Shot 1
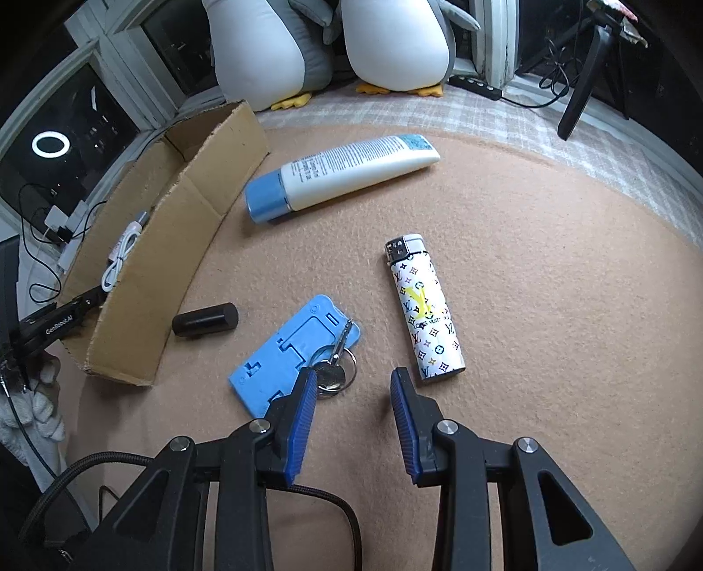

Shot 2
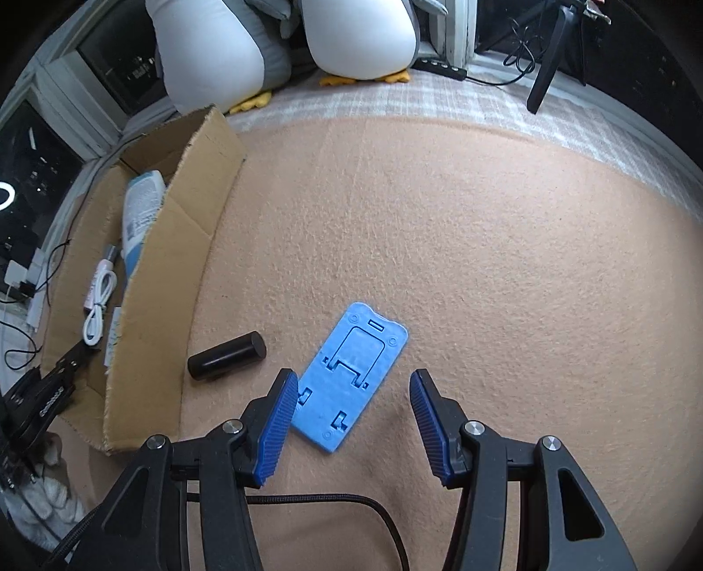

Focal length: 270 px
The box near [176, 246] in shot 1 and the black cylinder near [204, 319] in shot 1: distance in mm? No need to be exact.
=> 61 mm
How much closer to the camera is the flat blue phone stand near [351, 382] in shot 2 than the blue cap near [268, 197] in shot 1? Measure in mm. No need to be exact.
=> 35 mm
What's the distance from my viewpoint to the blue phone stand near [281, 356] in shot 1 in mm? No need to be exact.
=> 145 mm
